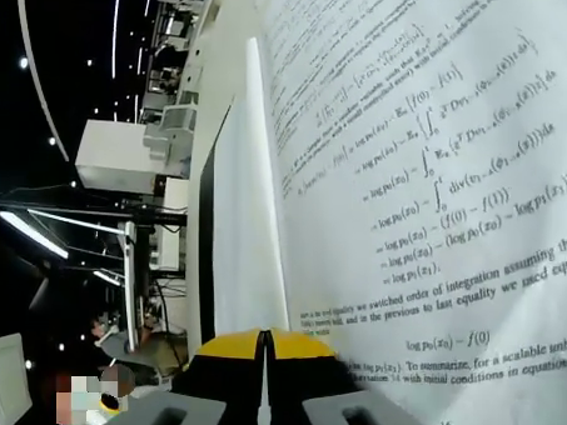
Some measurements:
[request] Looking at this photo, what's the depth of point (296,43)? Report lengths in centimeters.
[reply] Roughly 12.6 cm from the viewpoint.
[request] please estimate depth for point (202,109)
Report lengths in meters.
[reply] Around 0.582 m.
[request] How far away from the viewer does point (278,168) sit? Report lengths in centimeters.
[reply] I'd estimate 13.6 cm.
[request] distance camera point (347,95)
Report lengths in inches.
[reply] Maybe 3.5 in.
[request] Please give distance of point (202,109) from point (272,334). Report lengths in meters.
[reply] They're about 0.597 m apart.
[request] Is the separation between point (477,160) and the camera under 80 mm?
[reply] yep
